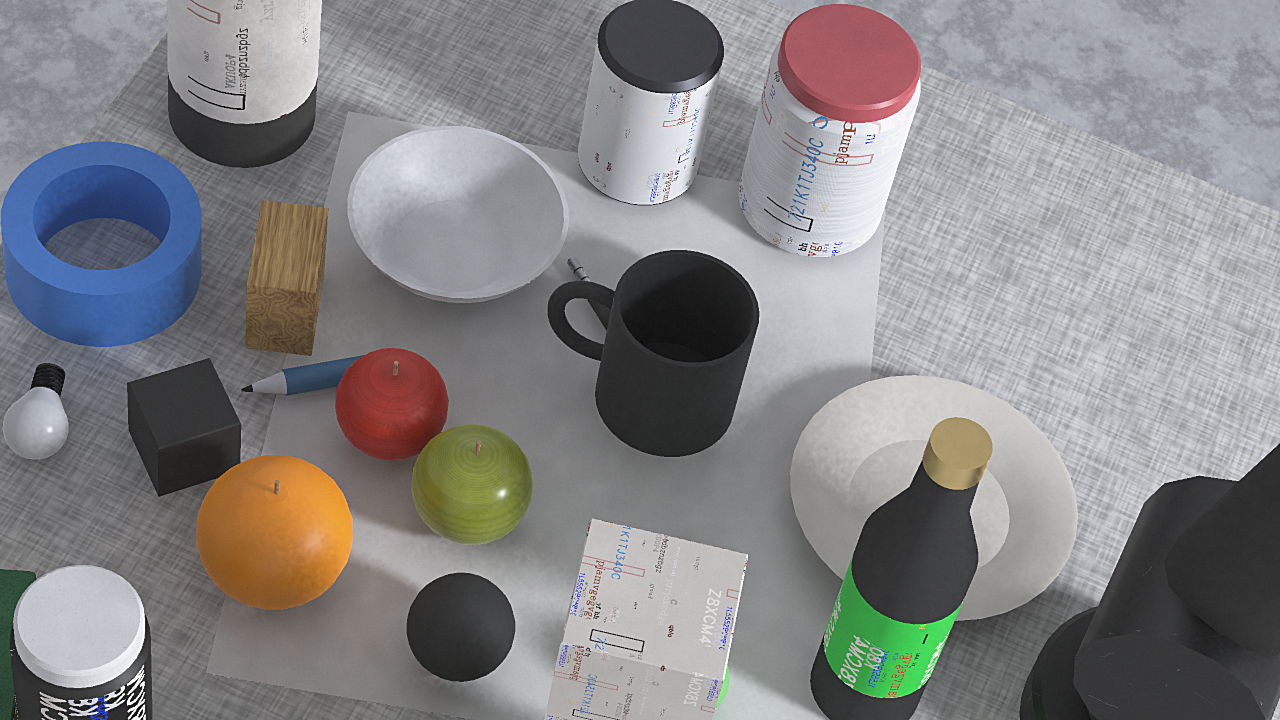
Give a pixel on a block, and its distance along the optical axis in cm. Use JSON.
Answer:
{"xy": [286, 278], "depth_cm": 151.1}

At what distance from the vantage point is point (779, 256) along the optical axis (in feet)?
5.39

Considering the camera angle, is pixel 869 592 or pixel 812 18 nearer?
pixel 869 592

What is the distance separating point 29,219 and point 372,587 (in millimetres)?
286

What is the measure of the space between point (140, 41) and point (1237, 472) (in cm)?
150.1

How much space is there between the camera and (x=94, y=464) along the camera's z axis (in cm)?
149.4

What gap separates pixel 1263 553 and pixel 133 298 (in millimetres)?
630

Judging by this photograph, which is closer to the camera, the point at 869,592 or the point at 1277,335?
the point at 869,592

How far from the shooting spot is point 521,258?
1.61m

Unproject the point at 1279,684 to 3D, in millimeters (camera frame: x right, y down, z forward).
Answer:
(313, 159, 1342)

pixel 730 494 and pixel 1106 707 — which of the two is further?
pixel 730 494

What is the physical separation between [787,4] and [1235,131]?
0.49m

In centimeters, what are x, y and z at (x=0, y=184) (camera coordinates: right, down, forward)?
(-61.5, -16.9, 263.7)

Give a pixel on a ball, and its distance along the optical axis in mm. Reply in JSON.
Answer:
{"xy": [460, 627], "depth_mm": 1402}

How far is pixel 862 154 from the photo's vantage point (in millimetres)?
1566

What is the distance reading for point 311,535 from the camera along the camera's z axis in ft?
4.61

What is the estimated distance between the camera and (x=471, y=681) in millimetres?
1445

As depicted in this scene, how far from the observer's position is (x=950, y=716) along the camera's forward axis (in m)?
1.47

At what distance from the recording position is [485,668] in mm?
1416
